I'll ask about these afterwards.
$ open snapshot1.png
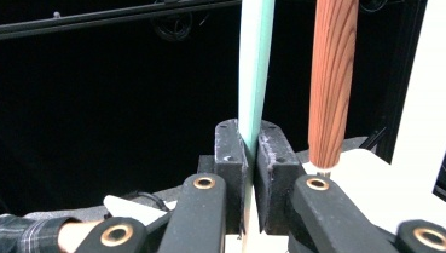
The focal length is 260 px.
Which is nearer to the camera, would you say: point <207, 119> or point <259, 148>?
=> point <259, 148>
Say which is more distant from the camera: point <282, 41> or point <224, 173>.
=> point <282, 41>
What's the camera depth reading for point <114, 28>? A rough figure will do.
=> about 93 cm
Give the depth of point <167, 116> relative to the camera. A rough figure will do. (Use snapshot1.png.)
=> about 115 cm
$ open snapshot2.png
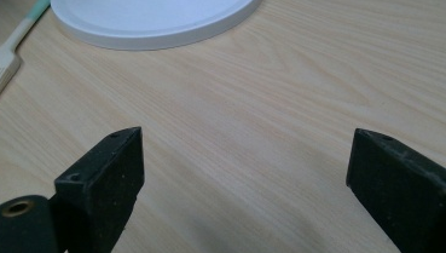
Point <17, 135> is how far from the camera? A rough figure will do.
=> about 16 cm
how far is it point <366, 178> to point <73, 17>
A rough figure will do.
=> about 25 cm
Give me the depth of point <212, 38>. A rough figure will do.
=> about 21 cm
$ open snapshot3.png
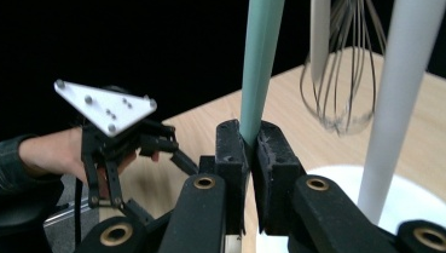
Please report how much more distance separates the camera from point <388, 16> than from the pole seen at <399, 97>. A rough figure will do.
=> about 105 cm
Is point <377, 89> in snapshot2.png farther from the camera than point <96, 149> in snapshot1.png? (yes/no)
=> no
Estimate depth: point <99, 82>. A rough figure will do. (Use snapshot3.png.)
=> about 105 cm
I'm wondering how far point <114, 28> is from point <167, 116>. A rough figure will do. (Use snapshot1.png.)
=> about 41 cm
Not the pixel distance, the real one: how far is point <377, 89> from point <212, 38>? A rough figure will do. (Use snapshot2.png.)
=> about 13 cm
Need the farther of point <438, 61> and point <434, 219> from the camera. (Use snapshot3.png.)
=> point <438, 61>
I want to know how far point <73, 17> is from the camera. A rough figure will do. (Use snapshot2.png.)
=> about 22 cm
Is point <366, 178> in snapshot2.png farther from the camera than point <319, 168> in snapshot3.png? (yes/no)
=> no
